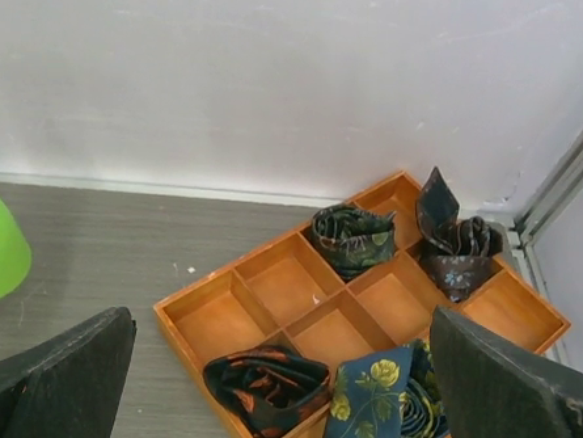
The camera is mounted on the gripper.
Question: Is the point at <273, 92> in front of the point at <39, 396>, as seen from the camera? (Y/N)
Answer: N

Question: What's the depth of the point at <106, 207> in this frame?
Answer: approximately 0.610 meters

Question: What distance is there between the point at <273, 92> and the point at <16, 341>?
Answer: approximately 0.362 meters

